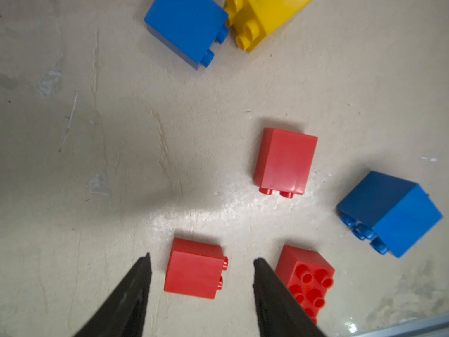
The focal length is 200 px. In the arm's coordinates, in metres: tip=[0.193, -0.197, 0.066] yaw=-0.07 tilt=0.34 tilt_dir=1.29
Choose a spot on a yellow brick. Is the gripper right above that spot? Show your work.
Yellow brick: pixel (258, 9)
Where the gripper would land: (195, 219)
Offset right in the picture: about 0.031 m
Offset up in the picture: about 0.119 m
Picture right, in the arm's axes = (cos(yaw), sin(yaw)) = (cos(-0.07), sin(-0.07)) = (0.998, -0.070)
Picture up, in the arm's axes = (-sin(yaw), cos(yaw)) = (0.070, 0.998)
Move = offset right * picture right + offset up * picture up = 0.031 * (0.998, -0.070) + 0.119 * (0.070, 0.998) = (0.039, 0.117) m
New position = tip + move = (0.193, -0.197) + (0.039, 0.117) = (0.232, -0.080) m
Length of the move = sqrt(0.039^2 + 0.117^2) = 0.123 m
Lined up (within 0.02 m)? 0.123 >= 0.02, so no
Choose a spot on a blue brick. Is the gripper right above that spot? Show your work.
Blue brick: pixel (390, 213)
Where the gripper would land: (195, 219)
Offset right in the picture: about 0.123 m
Offset up in the picture: about 0.014 m
Picture right, in the arm's axes = (cos(yaw), sin(yaw)) = (cos(-0.07), sin(-0.07)) = (0.998, -0.070)
Picture up, in the arm's axes = (-sin(yaw), cos(yaw)) = (0.070, 0.998)
Move = offset right * picture right + offset up * picture up = 0.123 * (0.998, -0.070) + 0.014 * (0.070, 0.998) = (0.124, 0.005) m
New position = tip + move = (0.193, -0.197) + (0.124, 0.005) = (0.317, -0.192) m
Length of the move = sqrt(0.124^2 + 0.005^2) = 0.124 m
Lined up (within 0.02 m)? 0.124 >= 0.02, so no
